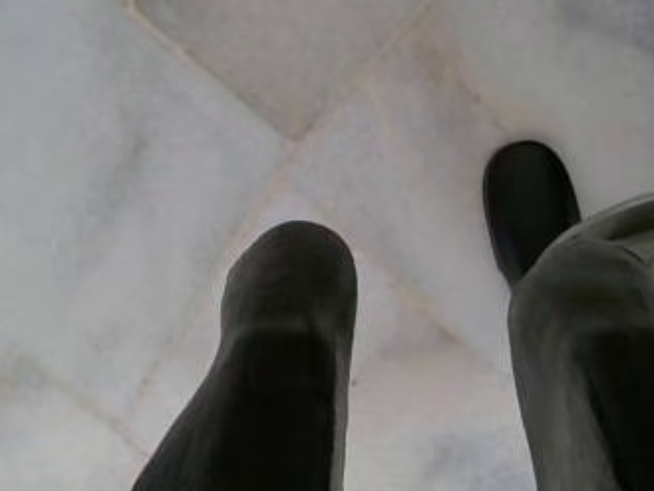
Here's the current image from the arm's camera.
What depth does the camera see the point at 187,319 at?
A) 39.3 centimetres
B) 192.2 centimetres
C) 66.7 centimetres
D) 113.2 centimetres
C)
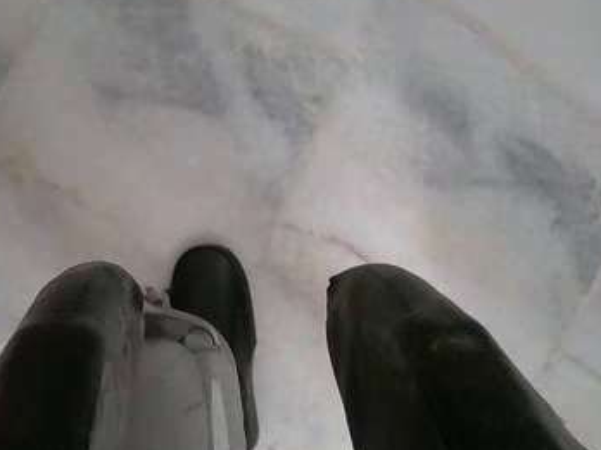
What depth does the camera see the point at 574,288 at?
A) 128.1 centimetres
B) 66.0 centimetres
B)
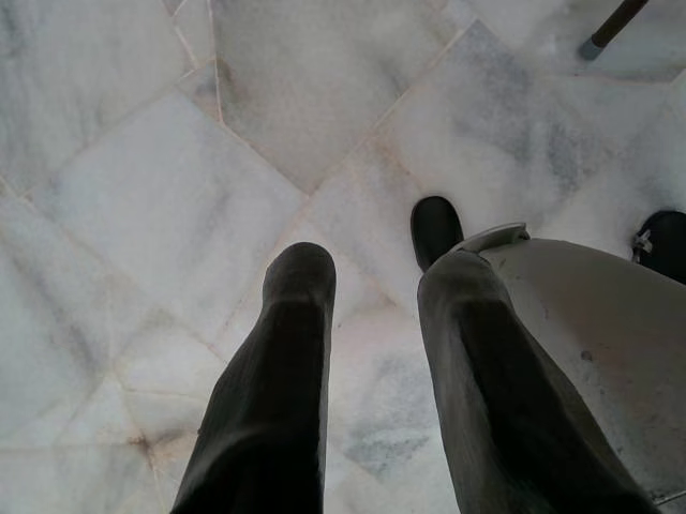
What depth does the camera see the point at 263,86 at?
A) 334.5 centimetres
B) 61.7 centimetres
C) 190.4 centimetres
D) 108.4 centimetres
B)
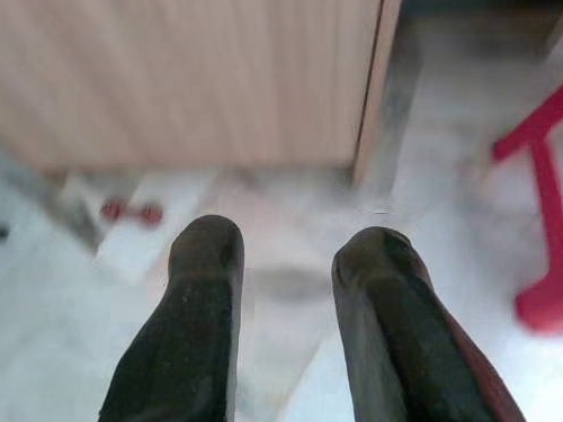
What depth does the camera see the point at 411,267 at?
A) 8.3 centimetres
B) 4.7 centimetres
A)
